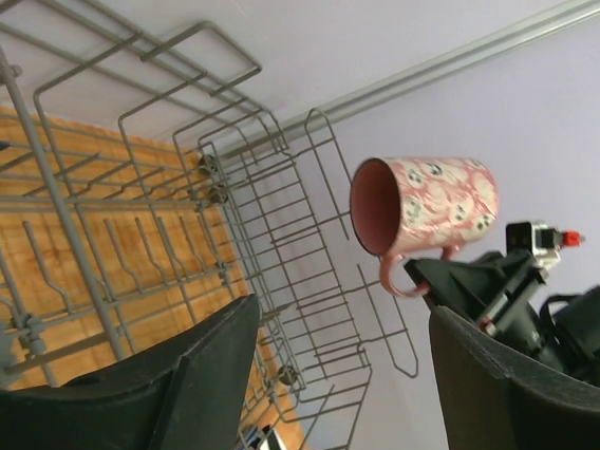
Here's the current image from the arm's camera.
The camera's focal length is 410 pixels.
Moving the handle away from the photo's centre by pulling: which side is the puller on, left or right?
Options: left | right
right
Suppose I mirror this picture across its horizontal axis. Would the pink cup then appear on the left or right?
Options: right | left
right
